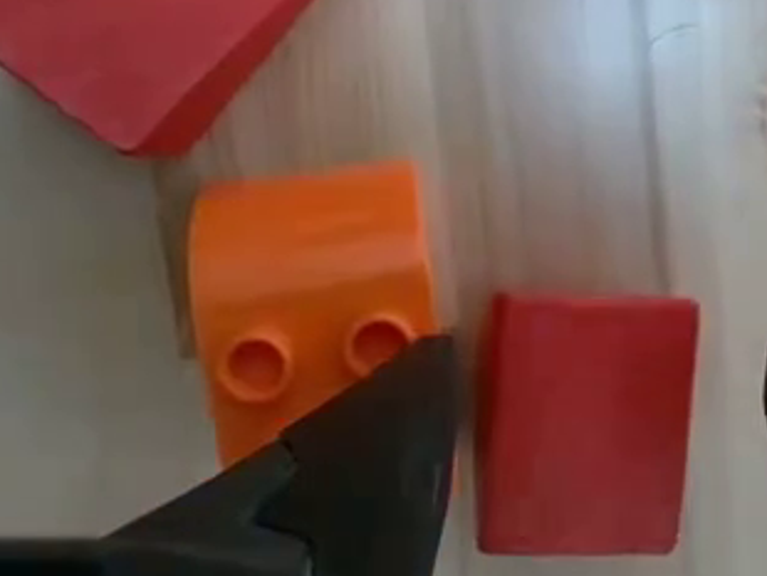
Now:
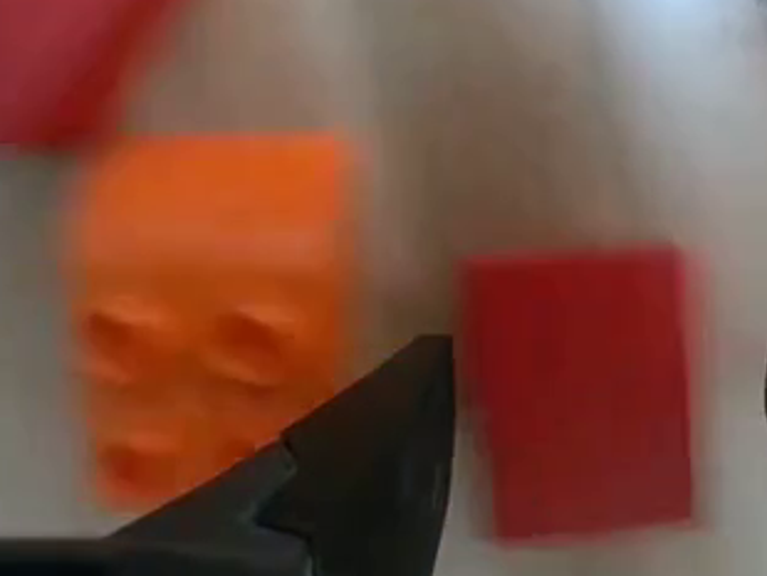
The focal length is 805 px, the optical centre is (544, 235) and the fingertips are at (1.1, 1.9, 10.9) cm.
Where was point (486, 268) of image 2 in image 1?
[524, 302]
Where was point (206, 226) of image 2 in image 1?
[308, 248]
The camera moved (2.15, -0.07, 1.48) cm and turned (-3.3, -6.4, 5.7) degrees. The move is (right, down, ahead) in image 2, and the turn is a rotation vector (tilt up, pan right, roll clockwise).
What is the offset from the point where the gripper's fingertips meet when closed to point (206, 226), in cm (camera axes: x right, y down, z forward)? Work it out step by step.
In image 1: (308, 248)
Lens distortion: small
Corrected for the turn = (308, 248) rotated by (3.3, 6.4, -5.7) degrees = (403, 220)
Disparity in x = 403 - 206 = 197 px
Pixels from centre = 403 - 544 = -141 px
Depth = (focal length * move right - pixels from centre * move ahead) / disparity = (805 * 2.15 - (-141) * 1.48) / 197 = (1730.75 - (-208.68)) / 197 = 1939.43 / 197 = 9.8 cm
Right of the camera = (x - centre x) * depth / focal length = (206 - 544) * 9.8 / 805 = -4.1 cm
Down from the camera = (y - centre y) * depth / focal length = (226 - 235) * 9.8 / 805 = -0.1 cm
Offset = (right, down, depth) - fingertips = (-4.1, -0.1, 9.8) - (1.1, 1.9, 10.9) = (-5.2, -2.0, -1.1) cm
Between the fingers? no
